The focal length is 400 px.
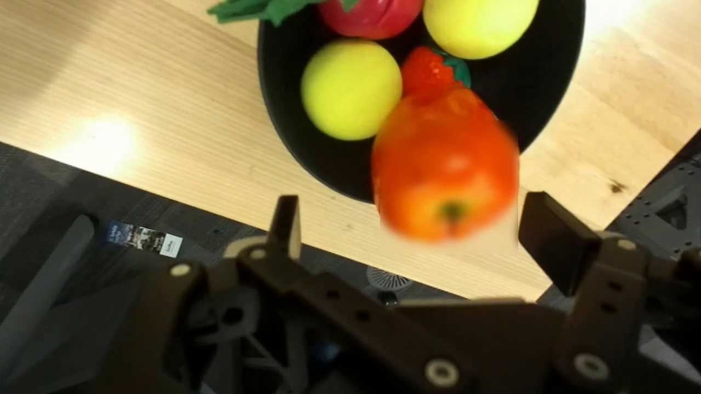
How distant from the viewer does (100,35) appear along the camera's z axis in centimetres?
22.7

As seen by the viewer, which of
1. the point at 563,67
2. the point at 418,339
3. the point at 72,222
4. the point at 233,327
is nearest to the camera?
the point at 418,339

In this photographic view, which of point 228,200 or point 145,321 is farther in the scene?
point 228,200

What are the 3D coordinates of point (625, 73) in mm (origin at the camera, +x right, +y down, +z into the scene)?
(198, -91, 291)

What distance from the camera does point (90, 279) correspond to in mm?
1193

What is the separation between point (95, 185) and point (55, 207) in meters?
0.132

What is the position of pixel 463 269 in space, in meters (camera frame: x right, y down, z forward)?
(0.097, 0.061, 0.348)

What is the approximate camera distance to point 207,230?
1187 mm

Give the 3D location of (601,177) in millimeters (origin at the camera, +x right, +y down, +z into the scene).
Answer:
(205, -18, 331)

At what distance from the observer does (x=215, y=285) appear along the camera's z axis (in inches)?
4.14

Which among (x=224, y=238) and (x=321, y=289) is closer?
(x=321, y=289)

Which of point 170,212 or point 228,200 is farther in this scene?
point 170,212

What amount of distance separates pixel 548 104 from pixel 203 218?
1085mm

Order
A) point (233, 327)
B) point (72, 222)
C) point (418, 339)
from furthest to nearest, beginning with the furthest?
point (72, 222), point (233, 327), point (418, 339)

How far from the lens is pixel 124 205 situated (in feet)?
3.672

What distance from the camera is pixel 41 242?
113.6 cm

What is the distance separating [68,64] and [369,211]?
0.688 feet

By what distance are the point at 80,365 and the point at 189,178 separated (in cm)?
92.2

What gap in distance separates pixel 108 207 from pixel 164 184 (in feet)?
3.315

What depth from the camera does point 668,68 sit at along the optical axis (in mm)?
294

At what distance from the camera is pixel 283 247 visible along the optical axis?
116 mm

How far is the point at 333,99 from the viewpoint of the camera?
8.25 inches

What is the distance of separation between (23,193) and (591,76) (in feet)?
4.291
